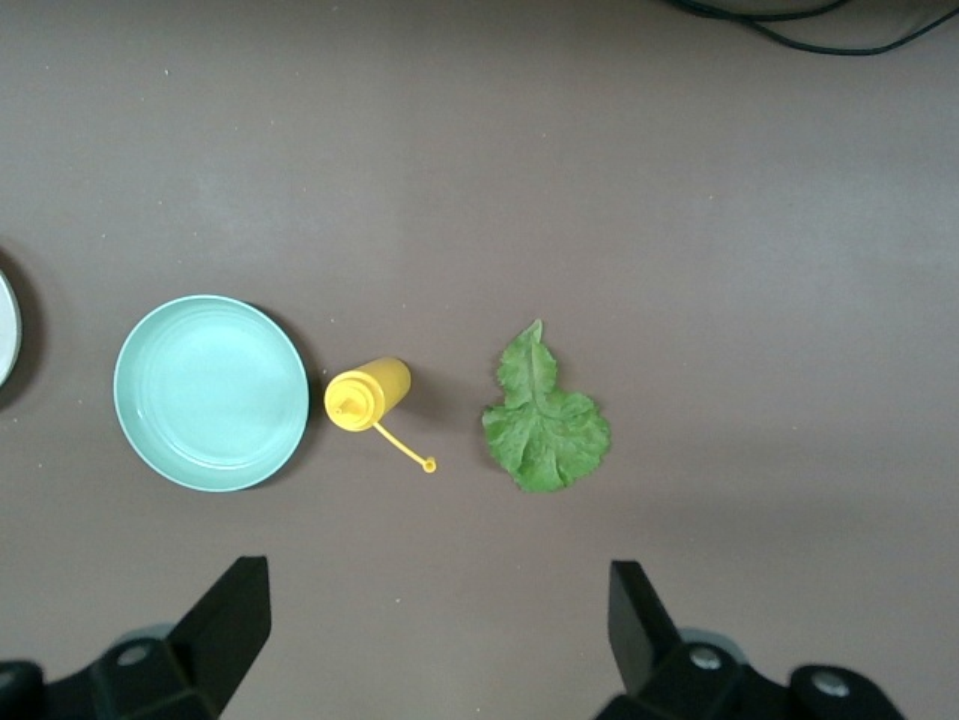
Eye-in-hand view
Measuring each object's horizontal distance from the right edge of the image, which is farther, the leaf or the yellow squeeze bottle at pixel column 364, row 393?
The yellow squeeze bottle.
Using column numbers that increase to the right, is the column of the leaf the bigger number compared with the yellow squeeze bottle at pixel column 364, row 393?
Yes.
